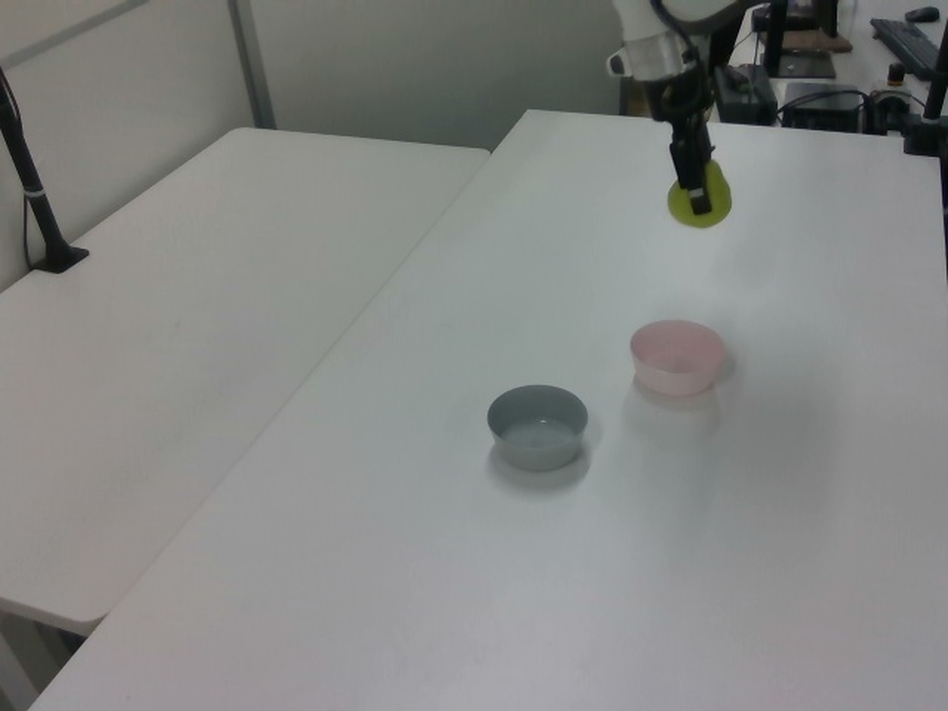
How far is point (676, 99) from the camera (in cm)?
104.7
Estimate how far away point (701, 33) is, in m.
0.92
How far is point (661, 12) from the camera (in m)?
0.91
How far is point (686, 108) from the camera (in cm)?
105.0
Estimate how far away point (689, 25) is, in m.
0.91
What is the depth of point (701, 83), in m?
1.04
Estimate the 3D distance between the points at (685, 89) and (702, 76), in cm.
2.8
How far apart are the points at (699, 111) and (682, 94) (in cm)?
3.1
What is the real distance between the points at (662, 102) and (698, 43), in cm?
7.5
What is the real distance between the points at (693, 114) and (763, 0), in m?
0.20
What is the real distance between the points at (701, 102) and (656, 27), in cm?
10.5
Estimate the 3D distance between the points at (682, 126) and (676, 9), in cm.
18.7
